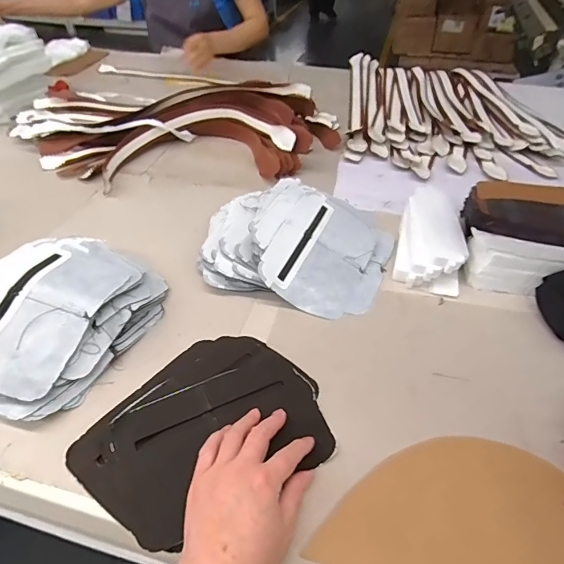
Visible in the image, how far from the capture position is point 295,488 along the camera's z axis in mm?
364

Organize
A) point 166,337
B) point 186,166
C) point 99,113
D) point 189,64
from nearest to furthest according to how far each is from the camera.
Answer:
point 166,337, point 186,166, point 99,113, point 189,64

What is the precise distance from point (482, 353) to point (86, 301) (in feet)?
1.545

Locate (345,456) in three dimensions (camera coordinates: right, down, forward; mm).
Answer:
(61, 169, 405)

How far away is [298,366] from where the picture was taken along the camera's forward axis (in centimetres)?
48.2

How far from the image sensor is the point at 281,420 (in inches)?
16.40

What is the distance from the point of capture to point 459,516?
1.224 ft

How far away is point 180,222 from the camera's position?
0.710m

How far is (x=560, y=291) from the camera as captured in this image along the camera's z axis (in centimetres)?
53.6

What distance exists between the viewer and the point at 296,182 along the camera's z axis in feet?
2.301

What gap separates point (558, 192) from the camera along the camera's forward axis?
652mm

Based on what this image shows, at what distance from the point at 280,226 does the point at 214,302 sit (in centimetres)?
13.7

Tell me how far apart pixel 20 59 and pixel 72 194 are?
1.533 feet

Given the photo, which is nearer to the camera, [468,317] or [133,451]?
[133,451]

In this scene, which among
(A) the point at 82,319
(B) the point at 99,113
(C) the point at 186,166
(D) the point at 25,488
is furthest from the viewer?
(B) the point at 99,113

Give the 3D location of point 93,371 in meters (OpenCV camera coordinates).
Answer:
(-0.207, 0.099, 0.461)

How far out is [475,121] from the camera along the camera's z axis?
3.008 ft

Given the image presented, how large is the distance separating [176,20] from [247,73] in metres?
0.363

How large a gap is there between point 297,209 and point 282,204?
24mm

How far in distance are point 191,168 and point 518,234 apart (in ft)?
1.947

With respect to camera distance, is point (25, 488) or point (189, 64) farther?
point (189, 64)

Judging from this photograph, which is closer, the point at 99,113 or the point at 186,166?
the point at 186,166

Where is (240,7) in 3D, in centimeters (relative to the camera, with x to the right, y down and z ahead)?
(-12.7, -83.3, 126.7)
